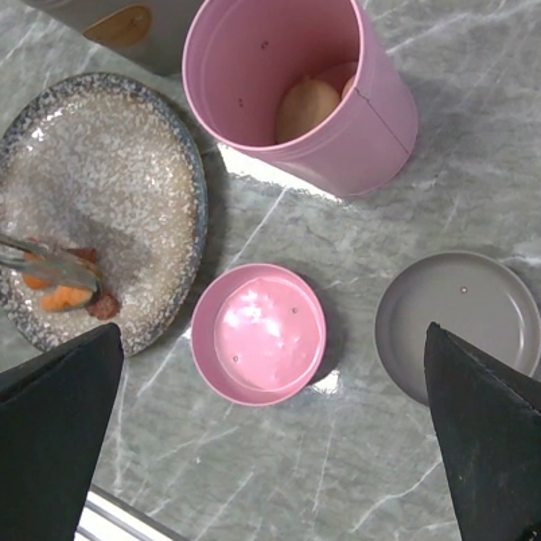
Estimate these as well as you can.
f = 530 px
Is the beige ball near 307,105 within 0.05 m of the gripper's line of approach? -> no
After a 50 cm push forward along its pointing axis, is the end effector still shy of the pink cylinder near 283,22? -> no
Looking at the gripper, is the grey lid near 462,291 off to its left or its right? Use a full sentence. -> In this image, the grey lid near 462,291 sits on the gripper's right.
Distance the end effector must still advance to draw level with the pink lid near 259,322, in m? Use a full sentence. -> The forward distance from the fingertips along the gripper's axis to the pink lid near 259,322 is 0.17 m.
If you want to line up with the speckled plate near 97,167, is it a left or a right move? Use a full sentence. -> To center on the speckled plate near 97,167, the arm must translate left.
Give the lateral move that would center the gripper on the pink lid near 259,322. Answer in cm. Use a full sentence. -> Seen from the wrist camera, the pink lid near 259,322 is offset from the fingertips by 2 cm to the left.
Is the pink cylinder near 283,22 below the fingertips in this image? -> No.
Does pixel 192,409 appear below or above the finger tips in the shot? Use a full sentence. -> Pixel 192,409 appears below the finger tips in the shot.
